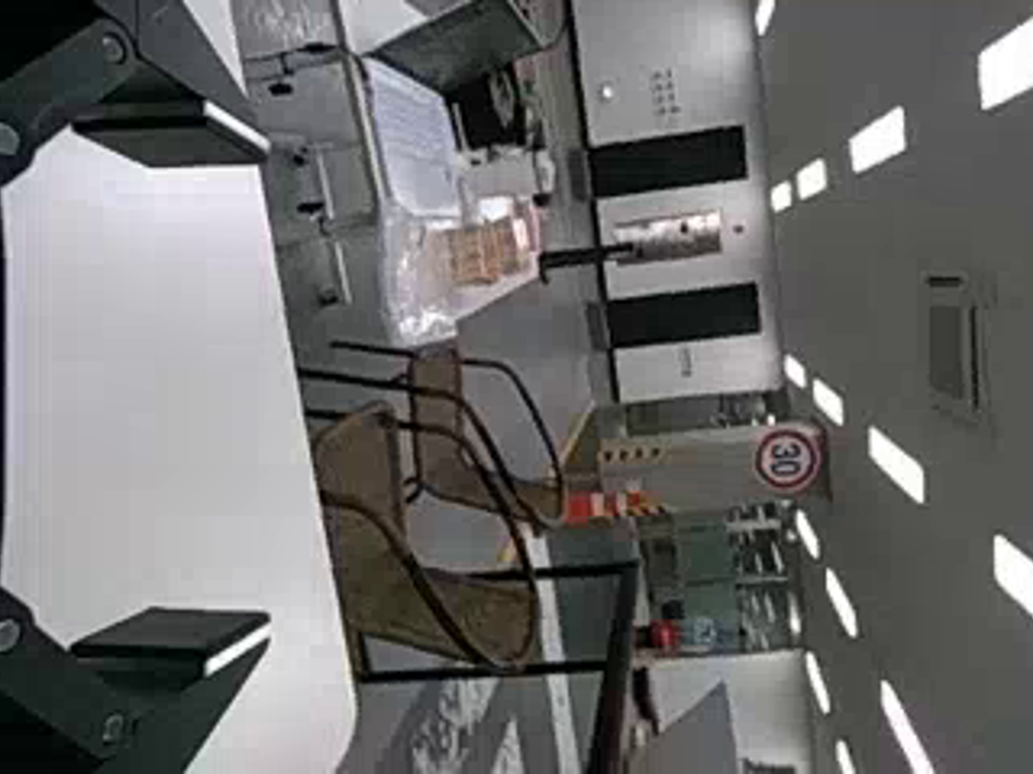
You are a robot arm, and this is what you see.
**Width of the round sign greater than 0.6 feet? Answer in JSON.**
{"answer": true}

**Find the distance between the round sign and the camera. Measure in feet. Roughly is fine. Answer in JSON.**
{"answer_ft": 16}

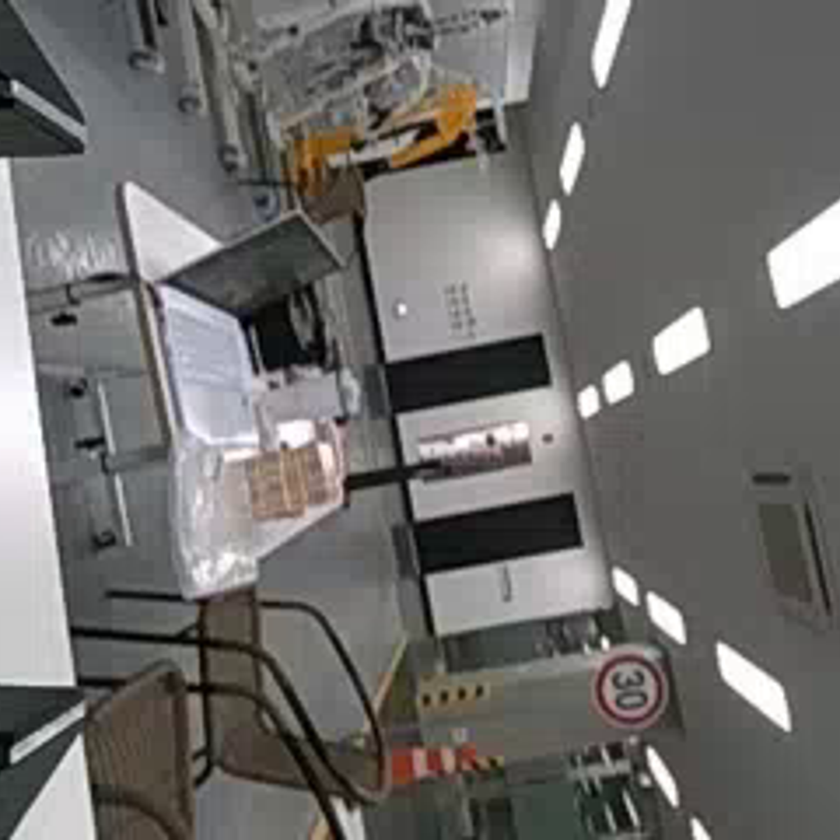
**Find the distance between the round sign and the camera. Measure in feet. Roughly is fine. Answer in JSON.**
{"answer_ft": 15}

